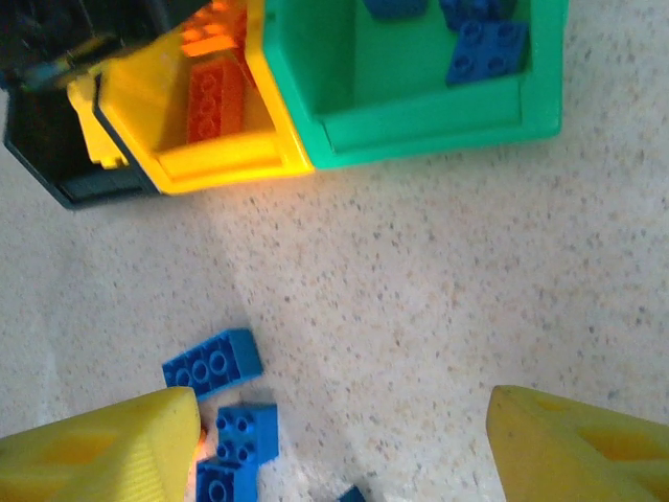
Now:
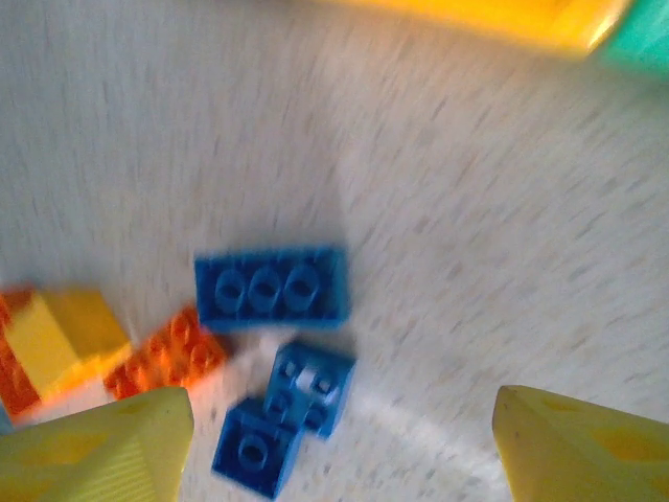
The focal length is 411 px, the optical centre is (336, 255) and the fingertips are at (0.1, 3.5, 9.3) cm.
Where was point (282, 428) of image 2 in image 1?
[228, 466]
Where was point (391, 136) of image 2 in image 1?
[257, 253]
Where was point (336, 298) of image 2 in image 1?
[236, 363]
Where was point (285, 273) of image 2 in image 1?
[209, 357]
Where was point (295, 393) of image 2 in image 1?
[233, 440]
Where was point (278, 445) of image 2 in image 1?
[230, 480]
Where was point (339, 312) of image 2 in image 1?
[240, 370]
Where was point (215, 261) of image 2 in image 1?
[173, 364]
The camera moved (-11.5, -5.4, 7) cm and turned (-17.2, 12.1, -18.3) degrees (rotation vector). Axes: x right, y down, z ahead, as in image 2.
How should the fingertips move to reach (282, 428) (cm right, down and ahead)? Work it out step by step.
Match in image 1: (228, 466)
Lens distortion: small
Corrected for the turn = (228, 466) rotated by (17.2, -12.1, 18.3) degrees = (100, 284)
Parallax in x = 100 − 282 = -182 px
Pixels from centre = 100 − 336 = -236 px
Depth = (focal length × move right − pixels from centre × move ahead) ÷ parallax = (411 × (-11.5) − (-236) × 7) ÷ (-182) = (-4726.5 − (-1652)) ÷ (-182) = -3074.5 ÷ (-182) = 16.9 cm
Right of the camera = (x − centre x) × depth ÷ focal length = (282 − 336) × 16.9 ÷ 411 = -2.2 cm
Down from the camera = (y − centre y) × depth ÷ focal length = (428 − 255) × 16.9 ÷ 411 = 7.1 cm
From the fingertips = (right, down, depth) − fingertips = (-2.2, 7.1, 16.9) − (0.1, 3.5, 9.3) = (-2.3, 3.6, 7.6) cm
Between the fingers? no
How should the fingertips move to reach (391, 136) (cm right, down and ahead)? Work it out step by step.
Match in image 1: (257, 253)
Lens distortion: small
Corrected for the turn = (257, 253) rotated by (17.2, -12.1, 18.3) degrees = (181, 79)
Parallax in x = 181 − 391 = -210 px
Pixels from centre = 181 − 336 = -155 px
Depth = (focal length × move right − pixels from centre × move ahead) ÷ parallax = (411 × (-11.5) − (-155) × 7) ÷ (-210) = (-4726.5 − (-1085)) ÷ (-210) = -3641.5 ÷ (-210) = 17.3 cm
Right of the camera = (x − centre x) × depth ÷ focal length = (391 − 336) × 17.3 ÷ 411 = 2.3 cm
Down from the camera = (y − centre y) × depth ÷ focal length = (136 − 255) × 17.3 ÷ 411 = -5.0 cm
From the fingertips = (right, down, depth) − fingertips = (2.3, -5.0, 17.3) − (0.1, 3.5, 9.3) = (2.2, -8.5, 8.0) cm
Between the fingers? no
